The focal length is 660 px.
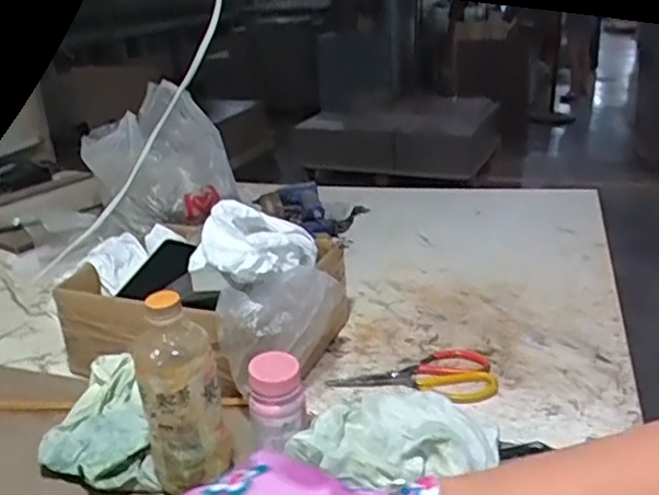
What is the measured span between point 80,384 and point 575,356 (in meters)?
0.622

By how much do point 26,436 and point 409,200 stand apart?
83.1cm

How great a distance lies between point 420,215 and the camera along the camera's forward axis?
52.00 inches

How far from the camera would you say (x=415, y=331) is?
92.7 cm

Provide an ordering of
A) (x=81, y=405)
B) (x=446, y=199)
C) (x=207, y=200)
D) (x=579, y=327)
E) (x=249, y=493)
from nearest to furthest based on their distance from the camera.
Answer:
(x=249, y=493) < (x=81, y=405) < (x=579, y=327) < (x=207, y=200) < (x=446, y=199)

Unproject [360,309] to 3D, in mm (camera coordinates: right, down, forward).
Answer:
(47, 93, 997)

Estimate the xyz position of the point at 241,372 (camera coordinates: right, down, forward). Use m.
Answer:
(-0.096, 0.137, 0.725)

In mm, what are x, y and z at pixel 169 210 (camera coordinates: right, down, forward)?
(-275, -63, 1139)

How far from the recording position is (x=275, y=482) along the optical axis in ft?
1.127

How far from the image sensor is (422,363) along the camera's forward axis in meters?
0.837

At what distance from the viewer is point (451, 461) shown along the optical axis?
58.7cm

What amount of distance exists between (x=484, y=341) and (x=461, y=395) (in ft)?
0.382

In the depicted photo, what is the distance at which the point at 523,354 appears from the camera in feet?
2.780

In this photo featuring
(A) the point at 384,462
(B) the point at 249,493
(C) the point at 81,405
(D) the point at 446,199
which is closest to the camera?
(B) the point at 249,493

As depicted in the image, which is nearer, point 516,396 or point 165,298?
point 165,298

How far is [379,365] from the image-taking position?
2.790 feet

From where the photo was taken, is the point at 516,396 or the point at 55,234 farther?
the point at 55,234

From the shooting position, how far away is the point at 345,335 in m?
0.946

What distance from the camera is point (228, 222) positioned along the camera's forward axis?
0.844 m

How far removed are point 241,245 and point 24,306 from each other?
1.512ft

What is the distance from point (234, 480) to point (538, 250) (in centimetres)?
97.0

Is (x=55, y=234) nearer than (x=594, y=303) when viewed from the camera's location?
No

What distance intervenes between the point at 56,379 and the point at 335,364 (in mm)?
358
